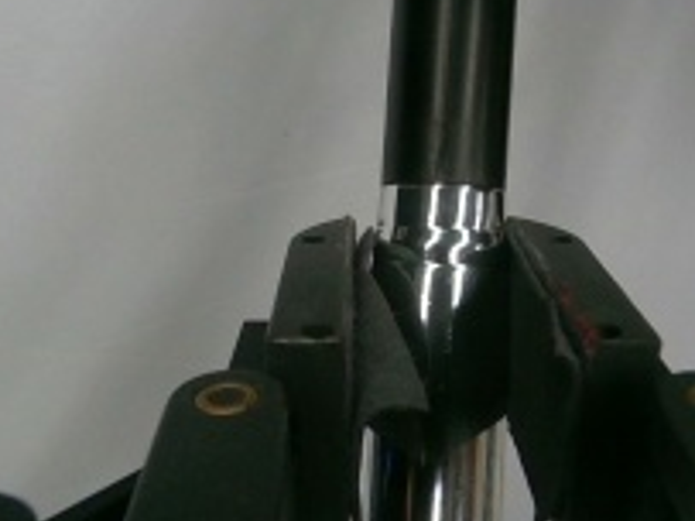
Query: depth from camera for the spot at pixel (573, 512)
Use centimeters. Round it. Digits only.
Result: 7
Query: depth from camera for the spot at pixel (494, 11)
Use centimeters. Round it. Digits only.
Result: 9
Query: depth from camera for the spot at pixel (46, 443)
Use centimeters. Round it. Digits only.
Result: 16
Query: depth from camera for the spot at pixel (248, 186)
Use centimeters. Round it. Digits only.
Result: 18
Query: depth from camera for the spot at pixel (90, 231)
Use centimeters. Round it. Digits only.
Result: 17
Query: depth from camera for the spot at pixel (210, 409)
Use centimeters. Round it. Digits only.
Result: 7
